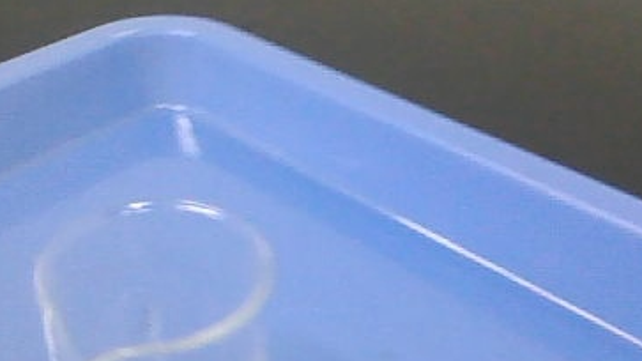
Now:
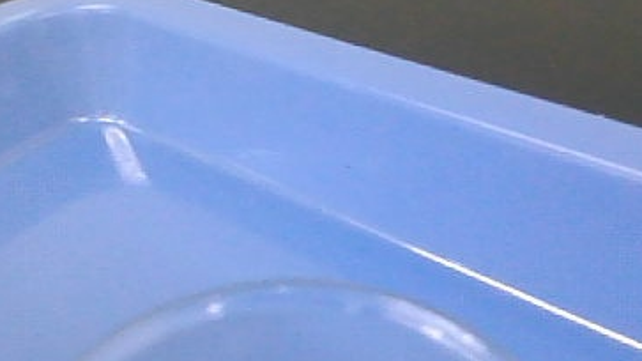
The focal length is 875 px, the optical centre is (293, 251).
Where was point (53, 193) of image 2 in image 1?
[135, 154]
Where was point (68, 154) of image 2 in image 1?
[145, 129]
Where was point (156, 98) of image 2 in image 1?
[211, 98]
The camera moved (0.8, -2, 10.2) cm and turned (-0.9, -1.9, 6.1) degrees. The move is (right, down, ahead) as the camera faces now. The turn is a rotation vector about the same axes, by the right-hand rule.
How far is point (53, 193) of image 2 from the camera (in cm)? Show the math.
In image 1: (135, 154)
Lens distortion: small
Corrected for the turn = (135, 154) rotated by (0.9, 1.9, -6.1) degrees = (154, 156)
Disparity in x = 154 - 53 = 101 px
Pixels from centre = 154 - 293 = -139 px
Depth = (focal length · move right - pixels from centre · move ahead) / disparity = (875 · 0.8 - (-139) · 10.2) / 101 = (700 - (-1417.8)) / 101 = 2117.8 / 101 = 21.0 cm
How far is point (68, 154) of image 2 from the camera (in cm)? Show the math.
In image 1: (145, 129)
Lens distortion: small
Corrected for the turn = (145, 129) rotated by (0.9, 1.9, -6.1) degrees = (162, 131)
Disparity in x = 162 - 68 = 94 px
Pixels from centre = 162 - 293 = -131 px
Depth = (focal length · move right - pixels from centre · move ahead) / disparity = (875 · 0.8 - (-131) · 10.2) / 94 = (700 - (-1336.2)) / 94 = 2036.2 / 94 = 21.7 cm
